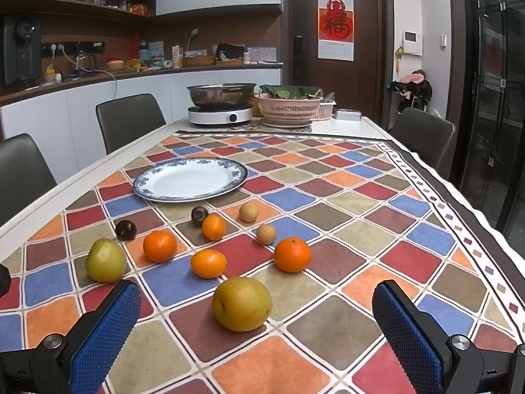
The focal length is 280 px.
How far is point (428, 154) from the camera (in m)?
0.706
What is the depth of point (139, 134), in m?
1.064
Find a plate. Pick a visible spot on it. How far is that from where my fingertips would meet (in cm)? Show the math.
Where the fingertips would meet: pixel (259, 275), depth ≈ 12.9 cm
Plate: pixel (183, 179), depth ≈ 52.8 cm
Forward = object depth - fingertip depth = 52.8 - 12.9 = 39.9 cm
Right of the fingertips ≈ -14.3 cm
Down from the fingertips ≈ -7.3 cm
Distance = √(forward² + right² + down²) = √(39.9² + (-14.3)² + (-7.3)²) = 43.0 cm
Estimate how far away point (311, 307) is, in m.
0.246
